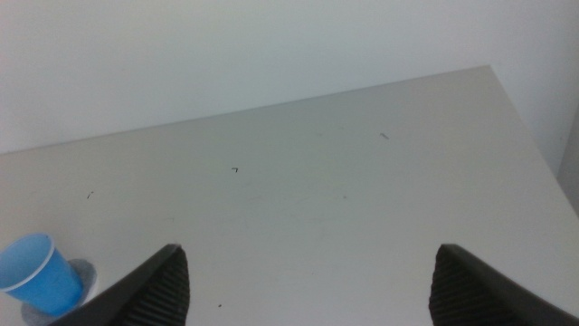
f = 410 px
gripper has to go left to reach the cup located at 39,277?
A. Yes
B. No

A.

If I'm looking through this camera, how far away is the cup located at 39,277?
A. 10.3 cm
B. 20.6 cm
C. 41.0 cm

C.

